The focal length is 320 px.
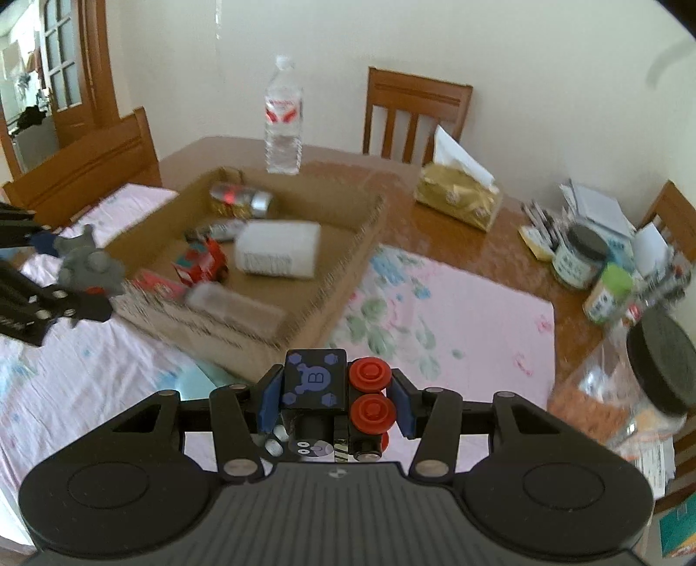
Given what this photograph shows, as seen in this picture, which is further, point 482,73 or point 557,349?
point 482,73

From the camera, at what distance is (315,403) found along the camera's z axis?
124 mm

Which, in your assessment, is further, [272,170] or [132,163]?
[132,163]

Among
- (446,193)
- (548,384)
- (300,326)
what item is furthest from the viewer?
(446,193)

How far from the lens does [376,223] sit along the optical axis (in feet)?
1.134

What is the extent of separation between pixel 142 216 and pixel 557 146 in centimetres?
134.5

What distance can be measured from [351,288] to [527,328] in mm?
213

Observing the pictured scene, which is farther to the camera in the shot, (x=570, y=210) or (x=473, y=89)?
(x=473, y=89)

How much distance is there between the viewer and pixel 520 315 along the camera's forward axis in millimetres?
346

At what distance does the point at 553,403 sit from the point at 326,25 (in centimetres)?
138.4

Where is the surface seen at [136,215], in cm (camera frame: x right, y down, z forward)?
(-33.8, -14.1, 45.9)

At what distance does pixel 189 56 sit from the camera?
3.844 ft

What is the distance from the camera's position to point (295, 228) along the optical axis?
340 mm

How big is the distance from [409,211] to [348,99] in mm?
939

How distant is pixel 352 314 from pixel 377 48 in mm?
1149

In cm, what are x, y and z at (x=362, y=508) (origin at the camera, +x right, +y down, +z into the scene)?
(0.4, 3.5, 4.6)

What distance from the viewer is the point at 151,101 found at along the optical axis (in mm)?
1430

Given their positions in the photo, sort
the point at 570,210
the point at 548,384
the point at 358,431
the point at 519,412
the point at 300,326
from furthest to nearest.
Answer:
the point at 570,210, the point at 548,384, the point at 300,326, the point at 358,431, the point at 519,412

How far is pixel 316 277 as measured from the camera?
0.355 meters

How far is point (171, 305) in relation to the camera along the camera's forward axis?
0.231m

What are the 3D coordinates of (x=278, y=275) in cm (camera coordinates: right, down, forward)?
(-6.0, -2.4, 33.2)

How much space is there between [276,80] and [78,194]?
1.605 ft

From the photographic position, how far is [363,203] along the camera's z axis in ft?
1.283
